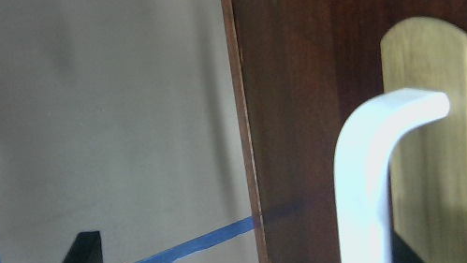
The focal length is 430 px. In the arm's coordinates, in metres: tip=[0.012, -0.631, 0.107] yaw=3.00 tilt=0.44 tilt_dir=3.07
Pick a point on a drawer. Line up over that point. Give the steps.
Drawer: at (288, 45)
Going straight down, the gripper lands at: (141, 167)
Offset right in the picture ≈ 0.060 m
Offset up in the picture ≈ 0.071 m
Picture right, in the arm's axes = (cos(yaw), sin(yaw)) = (cos(3.00), sin(3.00)) = (-0.990, 0.141)
Picture up, in the arm's axes = (-sin(yaw), cos(yaw)) = (-0.141, -0.990)
Move = offset right * picture right + offset up * picture up = 0.060 * (-0.990, 0.141) + 0.071 * (-0.141, -0.990) = (-0.069, -0.062) m
Goal = tip + move = (0.012, -0.631) + (-0.069, -0.062) = (-0.057, -0.693) m
Length of the move = sqrt((-0.069)^2 + (-0.062)^2) = 0.093 m
Lined up already (within 0.02 m)? 0.093 >= 0.02, so no
